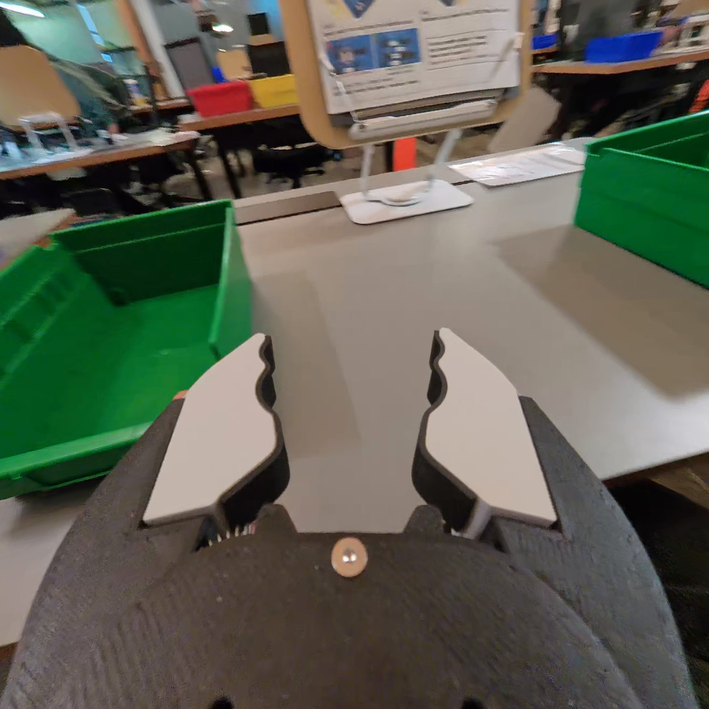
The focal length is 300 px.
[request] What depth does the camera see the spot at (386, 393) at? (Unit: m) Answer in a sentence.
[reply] Relative to the camera, the spot at (386, 393) sits at a depth of 0.26 m.
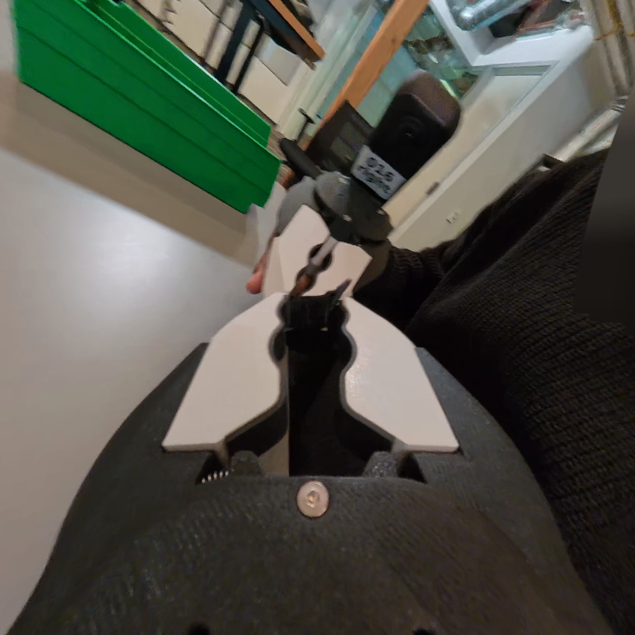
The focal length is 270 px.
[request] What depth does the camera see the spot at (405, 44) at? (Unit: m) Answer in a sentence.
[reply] Relative to the camera, the spot at (405, 44) sits at a depth of 4.52 m.
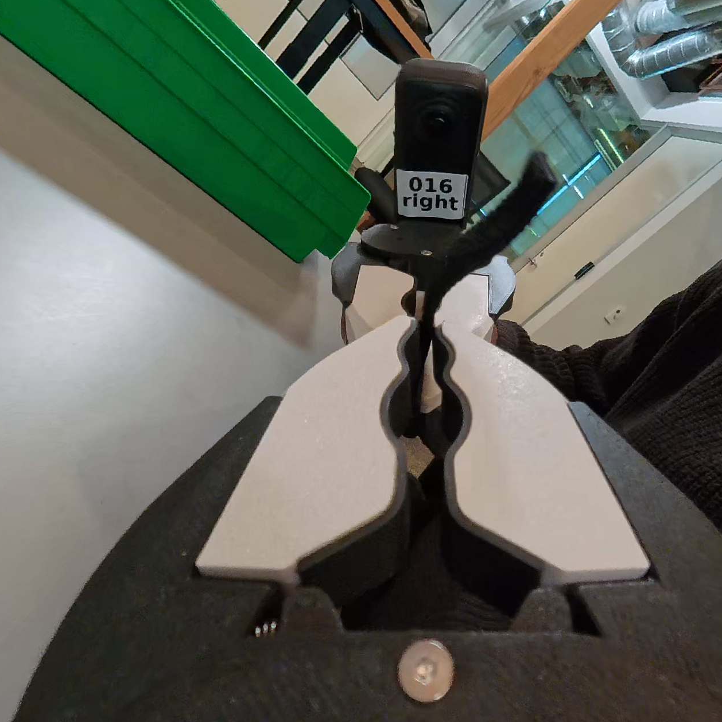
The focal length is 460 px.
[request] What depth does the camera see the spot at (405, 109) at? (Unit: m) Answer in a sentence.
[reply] Relative to the camera, the spot at (405, 109) sits at a depth of 0.22 m.
